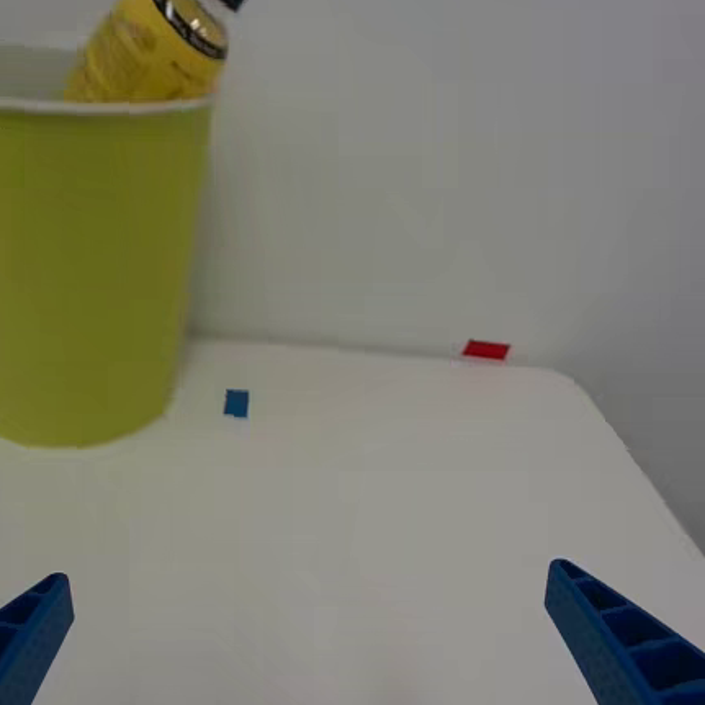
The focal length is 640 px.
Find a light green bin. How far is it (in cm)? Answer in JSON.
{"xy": [54, 272], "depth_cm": 36.6}
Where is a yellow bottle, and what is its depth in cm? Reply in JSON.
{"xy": [157, 35], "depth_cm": 32.5}
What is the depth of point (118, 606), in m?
0.348
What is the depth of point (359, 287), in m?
0.583
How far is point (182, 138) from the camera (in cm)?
36.2
